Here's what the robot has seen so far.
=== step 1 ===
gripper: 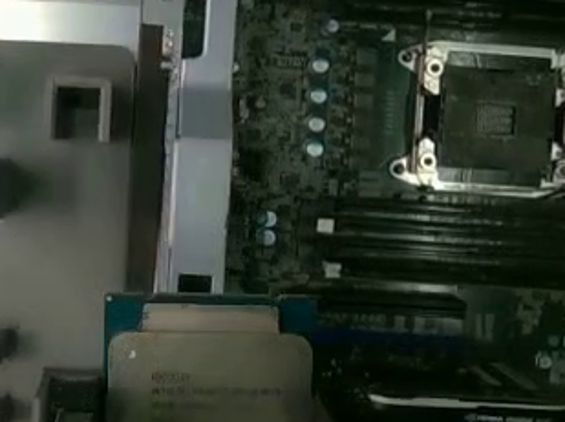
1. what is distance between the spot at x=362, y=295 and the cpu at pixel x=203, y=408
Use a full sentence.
The actual distance between the spot at x=362, y=295 and the cpu at pixel x=203, y=408 is close to 23.9 centimeters.
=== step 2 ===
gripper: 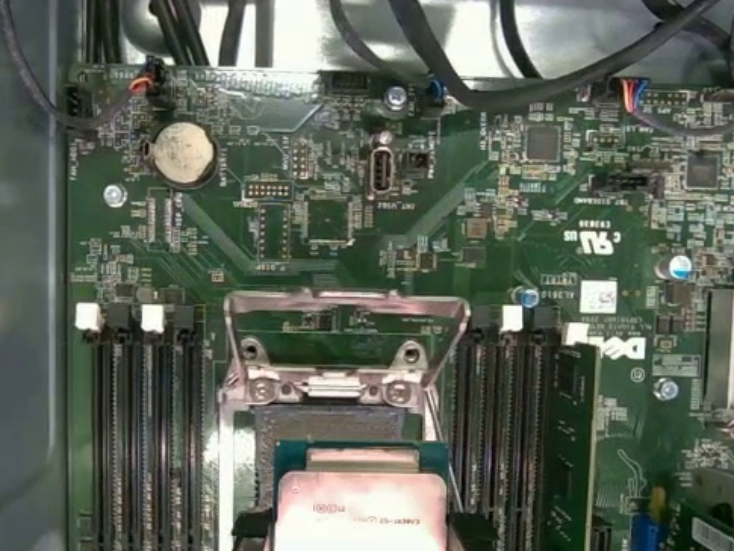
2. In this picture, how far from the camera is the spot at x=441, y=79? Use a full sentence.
The depth of the spot at x=441, y=79 is 18.5 centimeters.
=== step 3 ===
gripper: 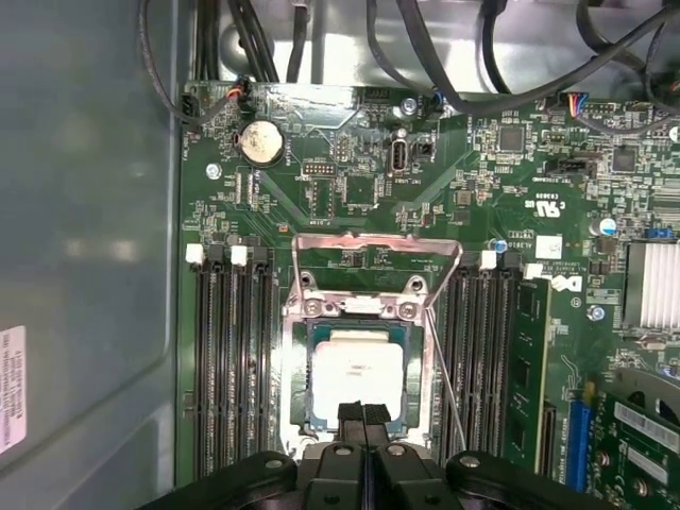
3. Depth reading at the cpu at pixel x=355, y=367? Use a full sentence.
The cpu at pixel x=355, y=367 lies at roughly 20.7 centimeters from the camera.
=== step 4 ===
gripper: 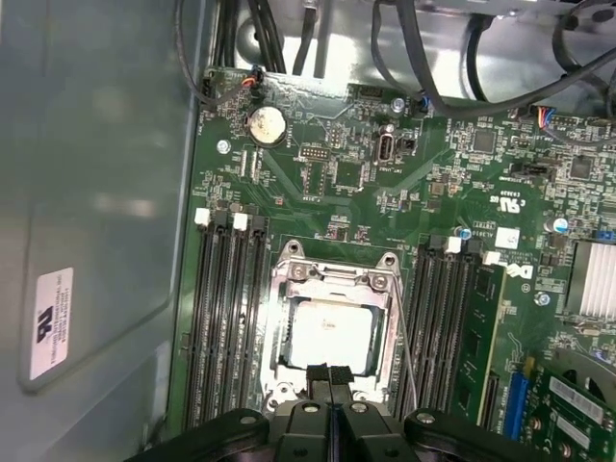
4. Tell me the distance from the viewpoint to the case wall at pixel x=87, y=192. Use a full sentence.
The distance from the camera to the case wall at pixel x=87, y=192 is 12.3 centimeters.
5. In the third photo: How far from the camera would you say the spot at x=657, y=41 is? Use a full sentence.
The camera sees the spot at x=657, y=41 at a depth of 20.1 centimeters.
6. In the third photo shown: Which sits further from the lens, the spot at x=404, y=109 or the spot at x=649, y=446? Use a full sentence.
Out of the spot at x=649, y=446 and the spot at x=404, y=109, the one further from the camera is the spot at x=404, y=109.
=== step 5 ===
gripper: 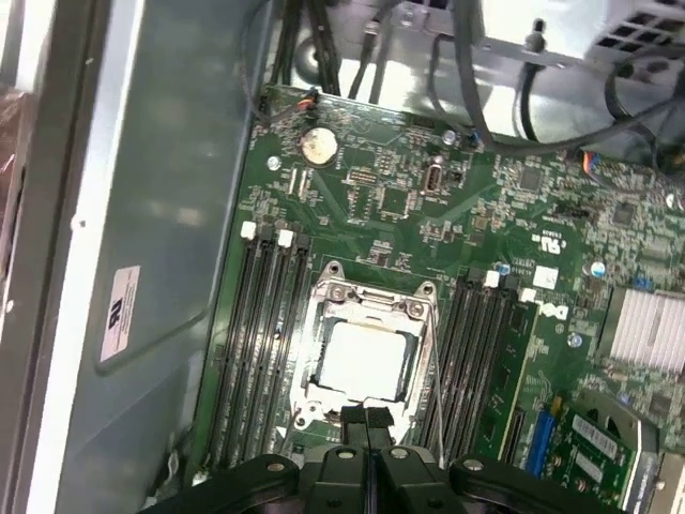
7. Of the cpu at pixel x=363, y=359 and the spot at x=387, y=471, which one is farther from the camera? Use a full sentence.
In this photo, of the spot at x=387, y=471 and the cpu at pixel x=363, y=359, the more distant one is the cpu at pixel x=363, y=359.
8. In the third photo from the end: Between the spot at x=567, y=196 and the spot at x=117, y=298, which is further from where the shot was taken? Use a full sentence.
Of the pair the spot at x=117, y=298 and the spot at x=567, y=196, the one farther out is the spot at x=567, y=196.
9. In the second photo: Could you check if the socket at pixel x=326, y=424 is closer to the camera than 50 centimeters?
Yes.
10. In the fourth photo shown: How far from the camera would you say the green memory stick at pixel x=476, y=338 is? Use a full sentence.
Along the camera's viewing axis, the green memory stick at pixel x=476, y=338 is 20.9 centimeters out.
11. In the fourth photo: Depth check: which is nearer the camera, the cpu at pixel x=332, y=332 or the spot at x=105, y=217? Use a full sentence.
In the comparison between the cpu at pixel x=332, y=332 and the spot at x=105, y=217, the closer to the camera is the spot at x=105, y=217.
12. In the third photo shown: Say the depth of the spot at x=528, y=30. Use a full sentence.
The camera's distance to the spot at x=528, y=30 comes out to 22.2 centimeters.
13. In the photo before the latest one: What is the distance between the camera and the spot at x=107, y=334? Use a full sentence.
The spot at x=107, y=334 has a depth from the camera of 15.1 centimeters.
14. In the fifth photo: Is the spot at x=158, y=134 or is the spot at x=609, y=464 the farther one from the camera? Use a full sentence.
Between the spot at x=609, y=464 and the spot at x=158, y=134, the one that lies farther from the camera is the spot at x=609, y=464.
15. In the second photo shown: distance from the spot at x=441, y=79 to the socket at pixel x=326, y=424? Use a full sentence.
From the spot at x=441, y=79 to the socket at pixel x=326, y=424 it is 11.8 centimeters.
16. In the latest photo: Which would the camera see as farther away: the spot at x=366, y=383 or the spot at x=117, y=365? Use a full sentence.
For the spot at x=366, y=383 versus the spot at x=117, y=365, the deeper object is the spot at x=366, y=383.
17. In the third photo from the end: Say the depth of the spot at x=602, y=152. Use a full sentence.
The depth at the spot at x=602, y=152 is 21.2 centimeters.
